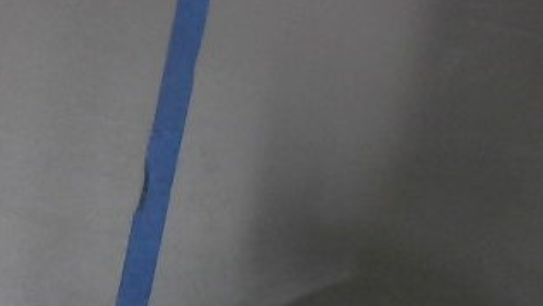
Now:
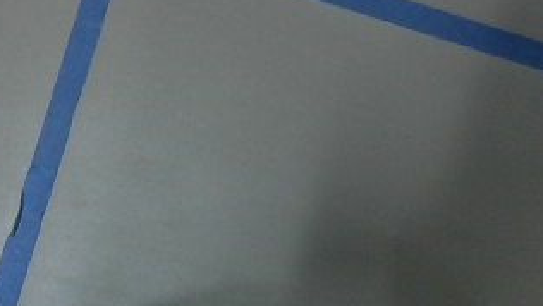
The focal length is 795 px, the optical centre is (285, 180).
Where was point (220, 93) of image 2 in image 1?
[359, 27]
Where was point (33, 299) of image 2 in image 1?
[169, 279]
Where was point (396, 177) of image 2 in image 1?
out of view
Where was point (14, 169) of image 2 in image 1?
[134, 136]
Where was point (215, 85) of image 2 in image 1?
[352, 18]
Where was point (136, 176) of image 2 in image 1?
[272, 130]
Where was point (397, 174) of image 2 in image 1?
out of view
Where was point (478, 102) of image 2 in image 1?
out of view
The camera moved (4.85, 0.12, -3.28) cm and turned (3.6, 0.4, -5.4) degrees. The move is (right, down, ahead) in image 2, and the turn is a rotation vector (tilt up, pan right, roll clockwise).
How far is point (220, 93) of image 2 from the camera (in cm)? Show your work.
Match in image 1: (359, 27)
Lens distortion: small
Without the rotation = (359, 27) rotated by (-3.6, -0.4, 5.4) degrees = (364, 86)
Disparity in x = 364 - 220 = 144 px
Pixels from centre = 364 - 285 = 79 px
Depth = (focal length · move right - pixels from centre · move ahead) / disparity = (795 · 4.85 - 79 · (-3.28)) / 144 = (3855.75 - (-259.12)) / 144 = 4114.87 / 144 = 28.6 cm
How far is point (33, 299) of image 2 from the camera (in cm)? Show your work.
Match in image 1: (169, 279)
Lens distortion: small
Without the rotation = (169, 279) rotated by (-3.6, -0.4, 5.4) degrees = (151, 318)
Disparity in x = 151 - 33 = 118 px
Pixels from centre = 151 - 285 = -134 px
Depth = (focal length · move right - pixels from centre · move ahead) / disparity = (795 · 4.85 - (-134) · (-3.28)) / 118 = (3855.75 - 439.52) / 118 = 3416.23 / 118 = 29.0 cm
